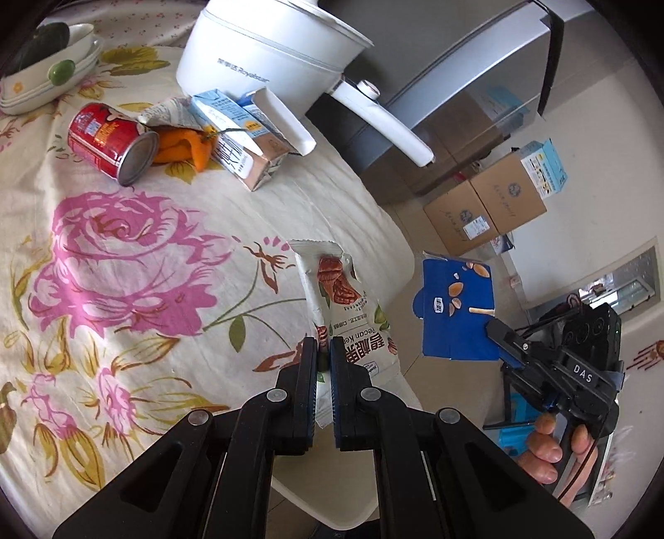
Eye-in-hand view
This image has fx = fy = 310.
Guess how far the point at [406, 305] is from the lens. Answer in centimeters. Approximately 87.8 cm.
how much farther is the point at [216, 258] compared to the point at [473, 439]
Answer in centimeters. Approximately 14.4 cm.
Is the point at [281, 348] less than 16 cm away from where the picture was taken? Nope.
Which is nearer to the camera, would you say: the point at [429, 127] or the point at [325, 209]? The point at [325, 209].
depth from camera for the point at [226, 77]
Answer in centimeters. Approximately 20.4 cm.
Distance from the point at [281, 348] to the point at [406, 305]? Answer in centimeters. Approximately 75.5 cm.
